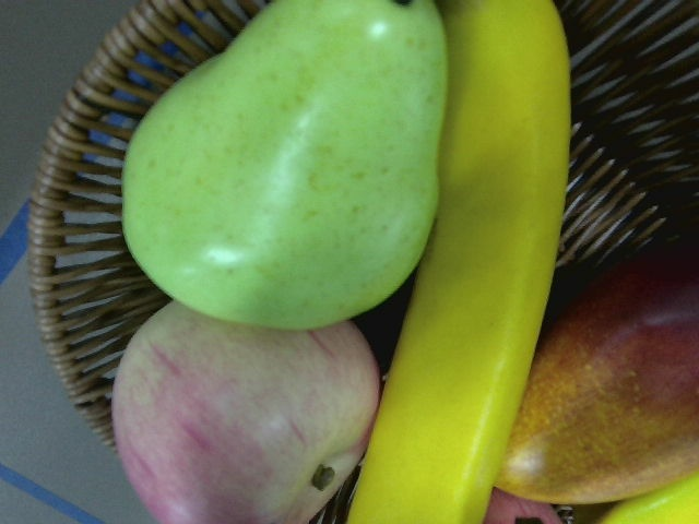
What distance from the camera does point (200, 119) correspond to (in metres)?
0.110

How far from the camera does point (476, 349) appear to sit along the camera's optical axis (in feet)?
0.418

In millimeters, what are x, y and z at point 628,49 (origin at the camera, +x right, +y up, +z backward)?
(73, 55, -132)

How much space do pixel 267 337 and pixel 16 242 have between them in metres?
0.126

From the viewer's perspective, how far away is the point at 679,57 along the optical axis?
128 mm

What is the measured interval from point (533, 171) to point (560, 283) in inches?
3.16

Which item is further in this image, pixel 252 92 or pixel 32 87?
pixel 32 87

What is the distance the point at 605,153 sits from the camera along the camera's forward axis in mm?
163

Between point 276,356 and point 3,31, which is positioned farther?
point 3,31

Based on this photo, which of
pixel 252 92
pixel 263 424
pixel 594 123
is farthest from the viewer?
pixel 594 123

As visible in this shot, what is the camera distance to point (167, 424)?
0.126 metres

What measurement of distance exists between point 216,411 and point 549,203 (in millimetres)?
95

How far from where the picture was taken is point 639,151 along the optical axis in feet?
0.513

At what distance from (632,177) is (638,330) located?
55 millimetres

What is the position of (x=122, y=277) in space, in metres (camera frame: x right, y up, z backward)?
(-0.078, -0.006, -0.173)

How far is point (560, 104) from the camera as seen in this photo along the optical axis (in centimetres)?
11.6

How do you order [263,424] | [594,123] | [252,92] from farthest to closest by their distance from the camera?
[594,123], [263,424], [252,92]

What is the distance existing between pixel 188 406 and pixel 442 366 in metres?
0.065

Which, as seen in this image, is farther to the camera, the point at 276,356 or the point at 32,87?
the point at 32,87

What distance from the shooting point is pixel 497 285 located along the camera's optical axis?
0.124m

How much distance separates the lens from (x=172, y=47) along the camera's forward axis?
0.429 feet

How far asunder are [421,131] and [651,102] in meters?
0.076

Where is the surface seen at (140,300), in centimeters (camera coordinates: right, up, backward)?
(-7.5, -1.4, -18.1)
